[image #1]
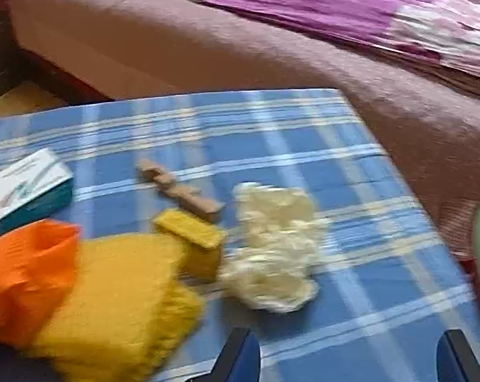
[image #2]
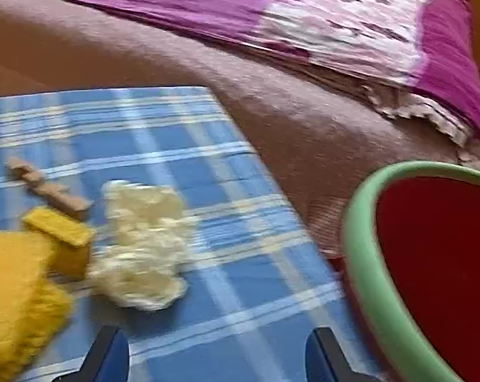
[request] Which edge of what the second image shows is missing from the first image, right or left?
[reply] Right
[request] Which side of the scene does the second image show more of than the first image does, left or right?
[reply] Right
